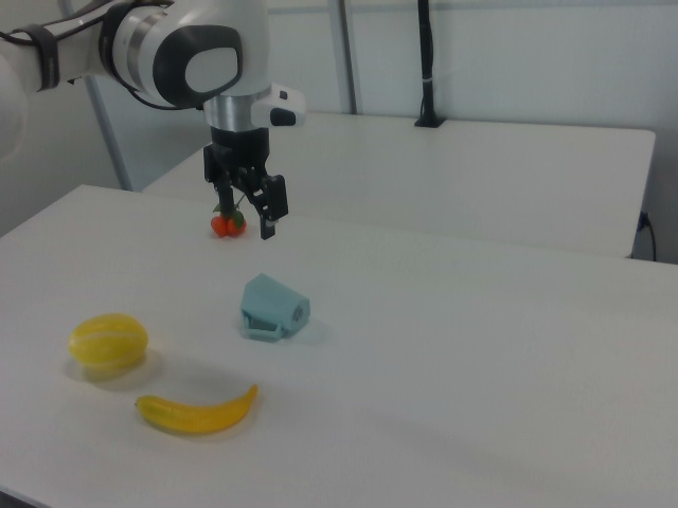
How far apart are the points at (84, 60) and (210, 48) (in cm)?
15.2
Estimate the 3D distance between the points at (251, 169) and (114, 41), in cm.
23.1
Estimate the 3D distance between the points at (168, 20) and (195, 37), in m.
0.03
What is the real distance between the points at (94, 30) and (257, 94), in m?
0.19
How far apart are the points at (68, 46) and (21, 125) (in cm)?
16.4
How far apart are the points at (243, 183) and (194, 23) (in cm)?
23.5
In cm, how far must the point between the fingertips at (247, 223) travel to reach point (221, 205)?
4.8
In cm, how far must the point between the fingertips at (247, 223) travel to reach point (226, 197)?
5.1
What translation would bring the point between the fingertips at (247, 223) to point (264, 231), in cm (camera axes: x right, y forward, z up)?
2.9, -4.1, -1.2
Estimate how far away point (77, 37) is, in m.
0.70
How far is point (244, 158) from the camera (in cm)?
82.7
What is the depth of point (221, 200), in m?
0.94
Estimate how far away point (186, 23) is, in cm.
67.4
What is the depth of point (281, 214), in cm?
86.5
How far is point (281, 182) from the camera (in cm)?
84.4
